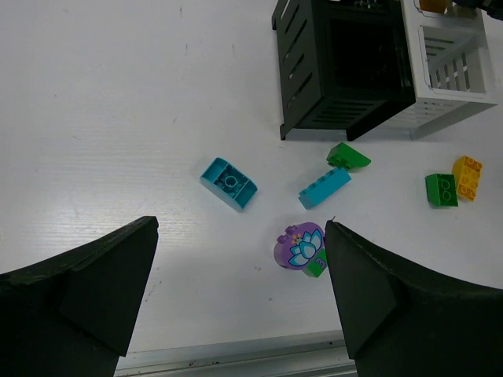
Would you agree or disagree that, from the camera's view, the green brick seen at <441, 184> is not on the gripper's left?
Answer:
agree
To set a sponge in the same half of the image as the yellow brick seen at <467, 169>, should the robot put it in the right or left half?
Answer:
right
